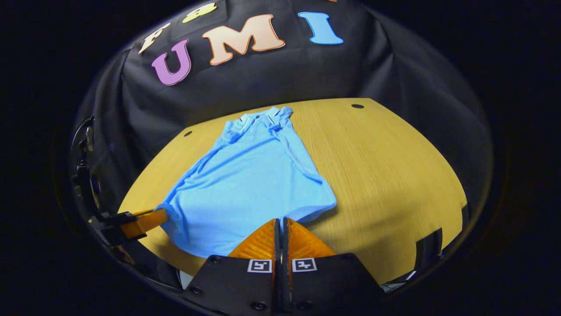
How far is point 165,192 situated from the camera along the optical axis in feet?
0.954

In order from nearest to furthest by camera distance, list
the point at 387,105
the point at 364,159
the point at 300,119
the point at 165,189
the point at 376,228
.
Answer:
the point at 376,228 → the point at 364,159 → the point at 165,189 → the point at 300,119 → the point at 387,105

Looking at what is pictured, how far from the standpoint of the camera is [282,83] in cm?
55.4

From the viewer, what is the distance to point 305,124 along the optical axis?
0.420 meters

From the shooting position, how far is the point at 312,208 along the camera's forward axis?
16.6cm

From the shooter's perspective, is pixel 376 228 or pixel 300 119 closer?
pixel 376 228

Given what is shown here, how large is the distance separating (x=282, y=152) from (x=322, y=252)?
0.903 feet

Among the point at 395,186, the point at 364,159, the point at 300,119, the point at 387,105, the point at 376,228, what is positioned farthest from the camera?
the point at 387,105

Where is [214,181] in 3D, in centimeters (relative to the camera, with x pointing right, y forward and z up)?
(-15.3, 29.3, -5.1)

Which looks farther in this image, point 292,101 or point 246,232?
point 292,101

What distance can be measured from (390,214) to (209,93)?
823 millimetres

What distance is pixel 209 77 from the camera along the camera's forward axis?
49.1 cm

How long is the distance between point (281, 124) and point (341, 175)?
10.90 inches

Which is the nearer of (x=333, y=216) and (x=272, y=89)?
(x=333, y=216)

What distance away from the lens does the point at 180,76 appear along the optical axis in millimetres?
424

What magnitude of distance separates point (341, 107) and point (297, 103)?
0.206m

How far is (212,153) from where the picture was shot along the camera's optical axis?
37.7 cm

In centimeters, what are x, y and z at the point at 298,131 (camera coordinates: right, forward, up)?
(5.1, 39.8, 10.1)

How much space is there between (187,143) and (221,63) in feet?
1.468

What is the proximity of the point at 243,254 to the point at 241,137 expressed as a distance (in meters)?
0.398

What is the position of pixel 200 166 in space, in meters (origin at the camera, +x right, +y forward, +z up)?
(-0.218, 0.335, -0.015)

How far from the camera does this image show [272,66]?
0.483 m

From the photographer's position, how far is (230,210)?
9.01 inches
